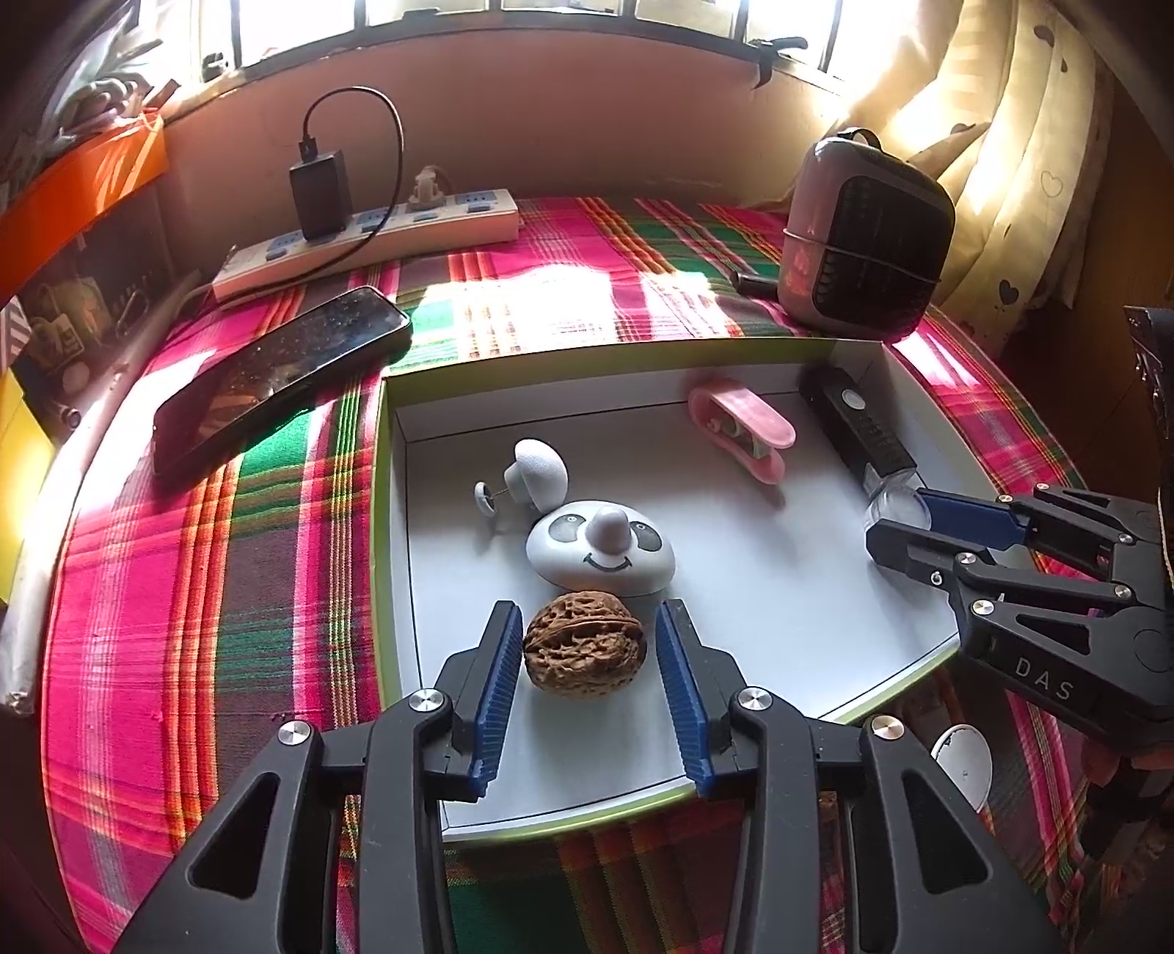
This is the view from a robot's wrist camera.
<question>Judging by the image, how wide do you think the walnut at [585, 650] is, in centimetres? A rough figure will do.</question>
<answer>3 centimetres.</answer>
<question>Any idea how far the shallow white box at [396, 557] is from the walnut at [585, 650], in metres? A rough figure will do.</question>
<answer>0.07 metres.</answer>
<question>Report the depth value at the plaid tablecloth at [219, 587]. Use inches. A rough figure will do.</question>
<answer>5 inches.</answer>
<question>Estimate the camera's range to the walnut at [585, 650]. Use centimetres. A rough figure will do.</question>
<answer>10 centimetres.</answer>
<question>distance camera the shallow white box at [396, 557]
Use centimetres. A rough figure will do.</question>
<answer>13 centimetres.</answer>
